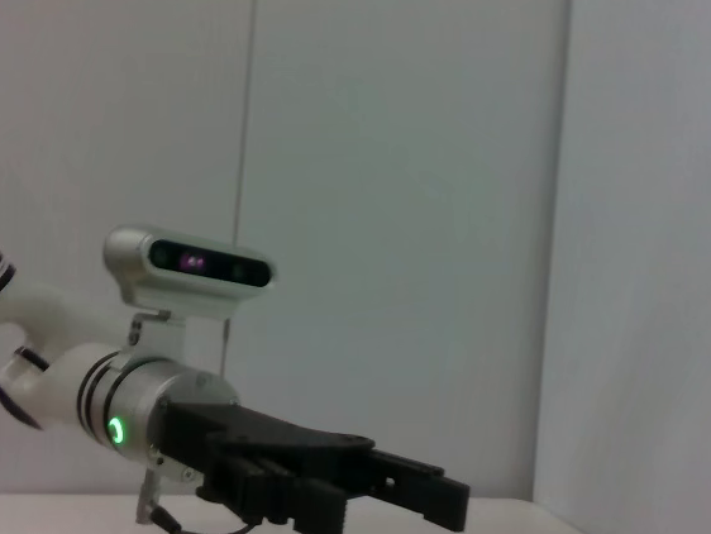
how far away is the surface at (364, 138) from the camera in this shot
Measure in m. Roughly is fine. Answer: About 0.81 m
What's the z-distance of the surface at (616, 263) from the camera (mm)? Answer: About 768 mm
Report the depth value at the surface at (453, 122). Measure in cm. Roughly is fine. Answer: About 84 cm
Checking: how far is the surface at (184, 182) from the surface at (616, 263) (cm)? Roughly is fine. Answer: About 44 cm
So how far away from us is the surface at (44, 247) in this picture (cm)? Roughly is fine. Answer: About 73 cm
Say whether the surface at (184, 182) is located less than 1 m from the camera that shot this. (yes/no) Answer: Yes
